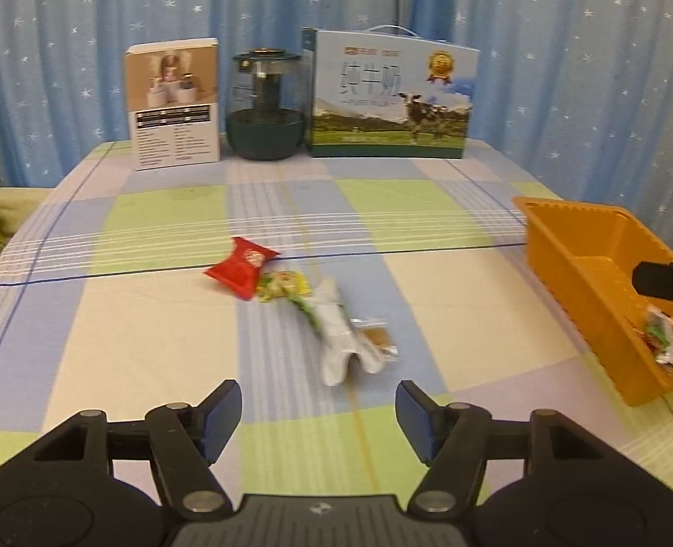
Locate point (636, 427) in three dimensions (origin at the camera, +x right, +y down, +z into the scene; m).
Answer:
(0.252, 0.123, 0.242)

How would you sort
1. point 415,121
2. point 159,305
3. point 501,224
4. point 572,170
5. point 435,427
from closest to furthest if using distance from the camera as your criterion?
point 435,427
point 159,305
point 501,224
point 415,121
point 572,170

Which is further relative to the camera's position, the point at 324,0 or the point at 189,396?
the point at 324,0

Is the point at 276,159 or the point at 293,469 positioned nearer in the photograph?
the point at 293,469

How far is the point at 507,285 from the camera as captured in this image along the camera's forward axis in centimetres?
38.2

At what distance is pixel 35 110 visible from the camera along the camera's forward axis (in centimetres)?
82.7

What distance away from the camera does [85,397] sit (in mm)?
233

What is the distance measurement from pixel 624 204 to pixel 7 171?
1917 millimetres

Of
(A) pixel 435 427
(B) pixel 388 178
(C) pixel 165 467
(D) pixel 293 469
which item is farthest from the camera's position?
(B) pixel 388 178

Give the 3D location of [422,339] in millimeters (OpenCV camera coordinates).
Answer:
(69, 52, 313)

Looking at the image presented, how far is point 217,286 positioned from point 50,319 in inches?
6.32

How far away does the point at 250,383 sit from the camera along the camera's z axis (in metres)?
0.26

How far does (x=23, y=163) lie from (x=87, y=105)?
34.5cm

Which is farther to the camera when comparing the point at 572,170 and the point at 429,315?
the point at 572,170

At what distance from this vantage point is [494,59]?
2.394 ft

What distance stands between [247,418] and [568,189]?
95.6cm

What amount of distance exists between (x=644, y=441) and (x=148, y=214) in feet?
1.82

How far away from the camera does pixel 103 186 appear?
484mm

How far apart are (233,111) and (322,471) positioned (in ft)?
1.64

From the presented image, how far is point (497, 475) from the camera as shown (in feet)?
0.70

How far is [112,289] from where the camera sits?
32.4cm

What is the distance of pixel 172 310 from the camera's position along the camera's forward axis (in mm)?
311

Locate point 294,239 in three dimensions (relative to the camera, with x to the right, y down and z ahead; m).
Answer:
(-0.043, -0.036, 0.409)
